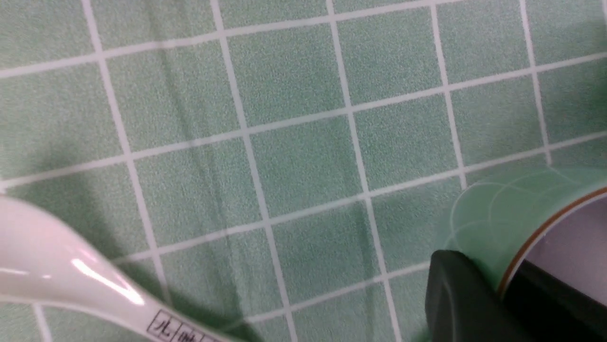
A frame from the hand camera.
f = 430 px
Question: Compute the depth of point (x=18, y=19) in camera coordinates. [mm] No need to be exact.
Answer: Point (x=18, y=19) sits about 149 millimeters away.

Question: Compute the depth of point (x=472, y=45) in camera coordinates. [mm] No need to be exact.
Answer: Point (x=472, y=45) sits about 193 millimeters away.

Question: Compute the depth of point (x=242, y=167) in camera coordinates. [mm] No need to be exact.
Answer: Point (x=242, y=167) sits about 172 millimeters away.

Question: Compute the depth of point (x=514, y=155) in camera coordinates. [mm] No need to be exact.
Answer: Point (x=514, y=155) sits about 202 millimeters away.

